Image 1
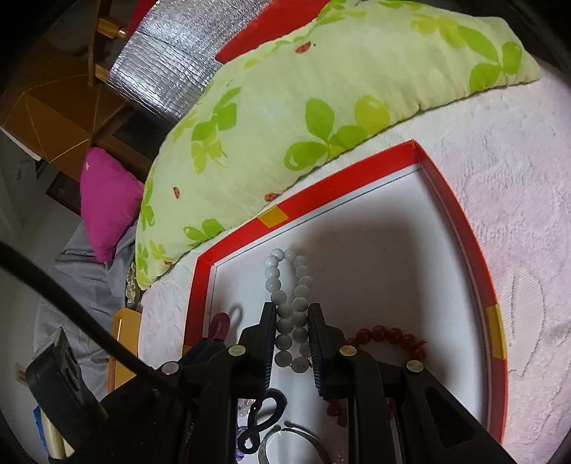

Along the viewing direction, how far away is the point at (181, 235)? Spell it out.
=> Thirty-two centimetres
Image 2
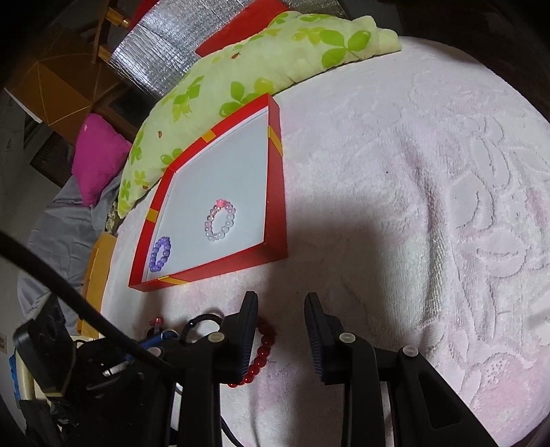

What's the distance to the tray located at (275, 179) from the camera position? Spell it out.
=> Nineteen centimetres
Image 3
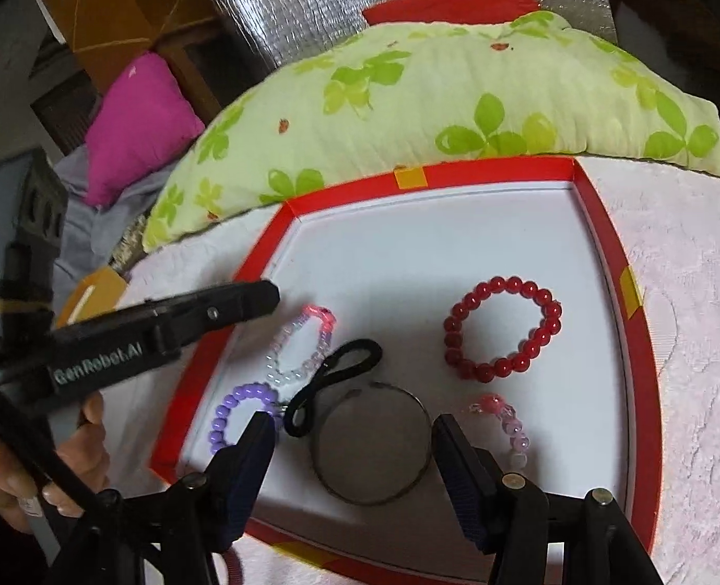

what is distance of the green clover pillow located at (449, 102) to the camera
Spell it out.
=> Twenty-six centimetres
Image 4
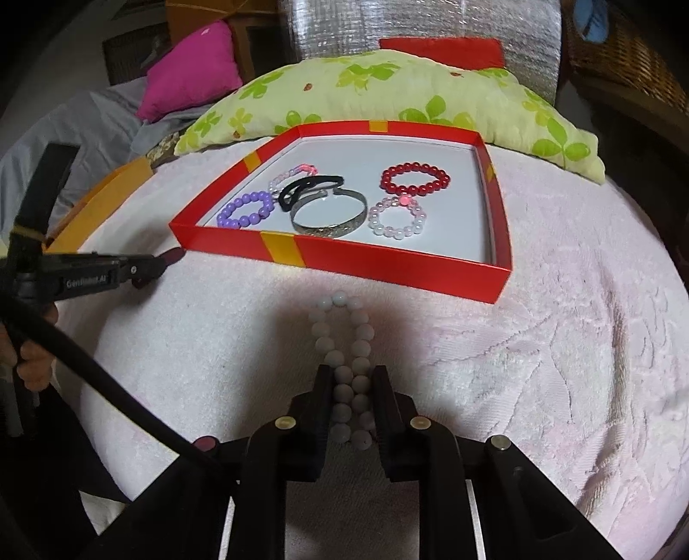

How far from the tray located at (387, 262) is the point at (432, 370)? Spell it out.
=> Six centimetres
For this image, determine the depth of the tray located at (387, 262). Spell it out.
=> Fifteen centimetres
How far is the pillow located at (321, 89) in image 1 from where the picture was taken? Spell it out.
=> Sixteen centimetres
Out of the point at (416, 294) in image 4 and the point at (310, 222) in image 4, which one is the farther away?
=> The point at (310, 222) in image 4
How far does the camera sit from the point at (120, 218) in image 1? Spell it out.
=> Fifty-eight centimetres
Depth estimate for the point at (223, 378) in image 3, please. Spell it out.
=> Twenty-one centimetres
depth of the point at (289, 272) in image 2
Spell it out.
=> Sixteen centimetres
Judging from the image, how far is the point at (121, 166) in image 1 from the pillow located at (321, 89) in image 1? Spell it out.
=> Seventy-seven centimetres
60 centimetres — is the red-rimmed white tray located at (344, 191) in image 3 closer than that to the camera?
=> Yes
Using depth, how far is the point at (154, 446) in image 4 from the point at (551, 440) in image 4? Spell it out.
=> Twenty-three centimetres
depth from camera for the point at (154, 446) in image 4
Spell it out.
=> Eleven centimetres
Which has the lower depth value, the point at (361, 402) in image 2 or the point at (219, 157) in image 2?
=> The point at (361, 402) in image 2
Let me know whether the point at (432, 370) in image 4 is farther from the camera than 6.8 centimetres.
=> Yes
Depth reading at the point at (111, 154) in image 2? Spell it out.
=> Sixty-two centimetres
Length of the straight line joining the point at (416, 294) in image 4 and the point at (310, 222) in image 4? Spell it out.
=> Ten centimetres
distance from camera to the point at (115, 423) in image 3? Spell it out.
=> Twenty-four centimetres
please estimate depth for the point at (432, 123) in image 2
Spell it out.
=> Fourteen centimetres
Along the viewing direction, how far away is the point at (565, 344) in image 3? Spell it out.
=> Fourteen centimetres
